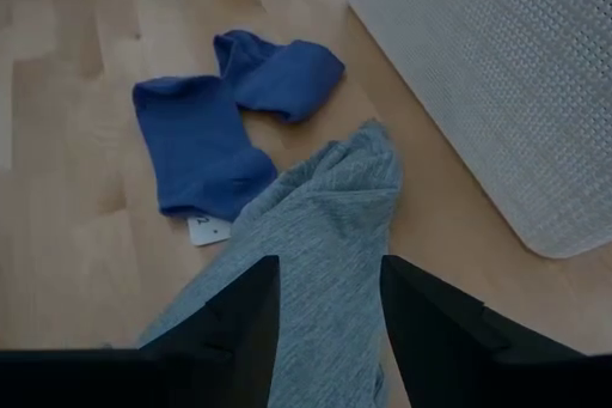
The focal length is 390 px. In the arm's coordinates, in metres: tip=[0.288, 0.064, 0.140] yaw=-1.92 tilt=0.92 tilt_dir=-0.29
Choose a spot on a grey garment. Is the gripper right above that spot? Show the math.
Grey garment: at (316, 220)
Where the gripper would land: (327, 345)
Gap right in the image ≈ -0.004 m
Gap up in the image ≈ 0.070 m
Image right, in the arm's axes = (cos(yaw), sin(yaw)) = (cos(-1.92), sin(-1.92)) = (-0.342, -0.940)
Image up, in the arm's axes = (-sin(yaw), cos(yaw)) = (0.940, -0.342)
Move = gap right × image right + gap up × image up = -0.004 × (-0.342, -0.940) + 0.070 × (0.940, -0.342) = (0.067, -0.020) m
New position = tip + move = (0.288, 0.064) + (0.067, -0.020) = (0.355, 0.044) m
Length of the move = √(0.067² + (-0.020)²) = 0.070 m
Lined up (within 0.02 m)? 0.070 ≥ 0.02, so no
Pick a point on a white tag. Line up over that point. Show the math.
White tag: at (209, 227)
Where the gripper would land: (327, 345)
Gap right in the image ≈ -0.082 m
Gap up in the image ≈ 0.094 m
Image right, in the arm's axes = (cos(yaw), sin(yaw)) = (cos(-1.92), sin(-1.92)) = (-0.342, -0.940)
Image up, in the arm's axes = (-sin(yaw), cos(yaw)) = (0.940, -0.342)
Move = gap right × image right + gap up × image up = -0.082 × (-0.342, -0.940) + 0.094 × (0.940, -0.342) = (0.116, 0.045) m
New position = tip + move = (0.288, 0.064) + (0.116, 0.045) = (0.404, 0.109) m
Length of the move = √(0.116² + 0.045²) = 0.124 m
Already lined up (within 0.02 m)? 0.124 ≥ 0.02, so no
